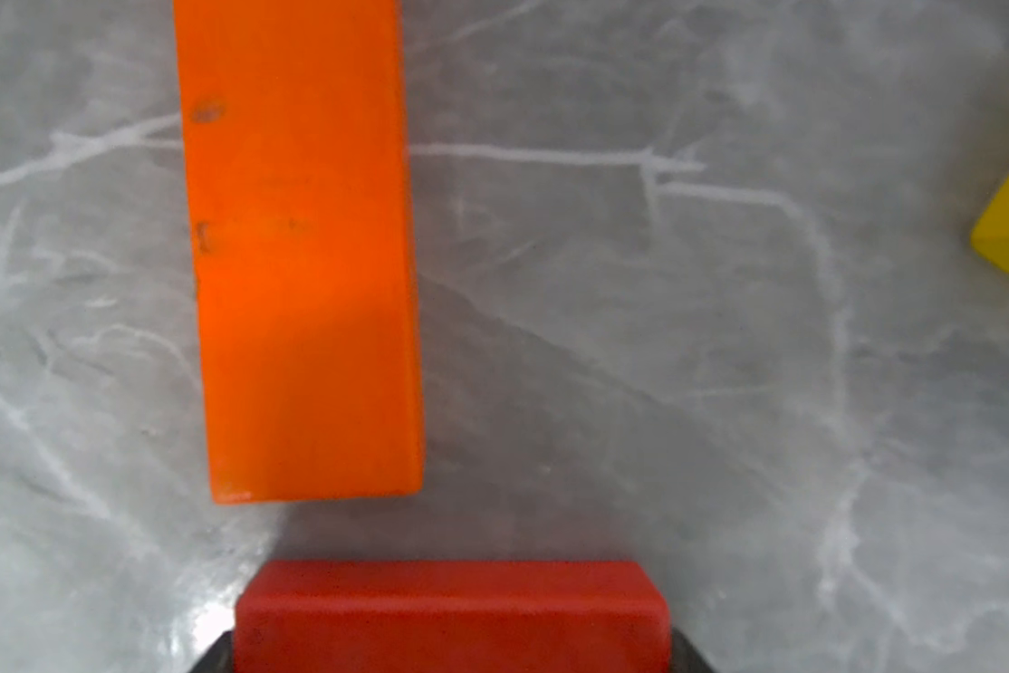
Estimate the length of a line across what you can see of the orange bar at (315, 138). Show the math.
Real span: about 2.9 cm
Edge pixels: (184, 146), (406, 133)
Span in pixels = sqrt((406 - 184)^2 + (146 - 133)^2) = 222 px
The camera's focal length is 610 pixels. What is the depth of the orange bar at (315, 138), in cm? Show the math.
Distance = focal length * real span / span in pixels = 610 * 2.9 / 222 = 8.0 cm
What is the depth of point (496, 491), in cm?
9.6
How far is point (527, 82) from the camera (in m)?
0.093
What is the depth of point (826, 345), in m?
0.094
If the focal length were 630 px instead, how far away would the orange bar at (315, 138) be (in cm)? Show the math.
Distance = focal length * real span / span in pixels = 630 * 2.9 / 222 = 8.2 cm
